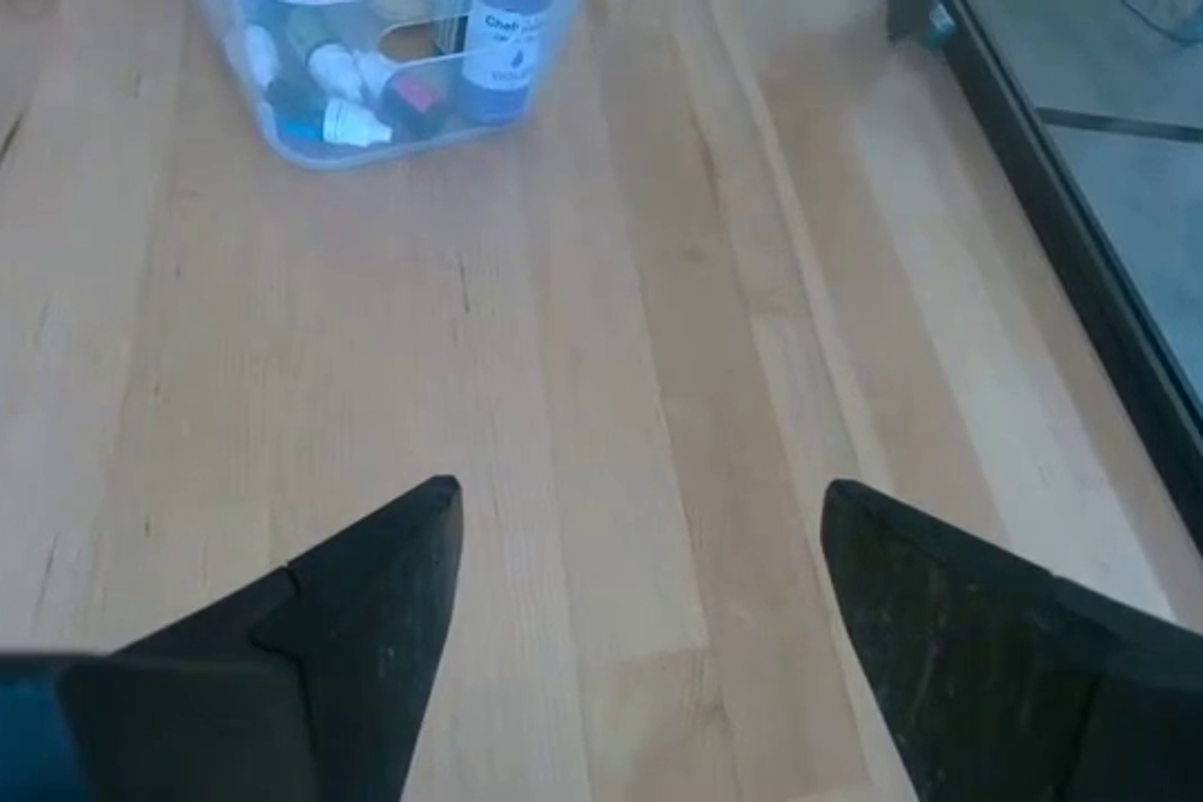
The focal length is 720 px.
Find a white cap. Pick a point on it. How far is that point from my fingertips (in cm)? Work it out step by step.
Where the fingertips would meet: pixel (642, 525), depth ≈ 10.9 cm
White cap: pixel (357, 130), depth ≈ 28.6 cm
Ahead = object depth − fingertip depth = 28.6 − 10.9 = 17.7 cm
Right of the fingertips ≈ -9.6 cm
Down from the fingertips ≈ -12.7 cm
Straight-line distance = √(ahead² + right² + down²) = √(17.7² + (-9.6)² + (-12.7)²) = 23.8 cm
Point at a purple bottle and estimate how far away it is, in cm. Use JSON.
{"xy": [500, 67], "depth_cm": 28.7}
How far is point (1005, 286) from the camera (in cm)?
36.6
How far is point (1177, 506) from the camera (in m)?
0.327
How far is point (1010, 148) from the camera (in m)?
0.412
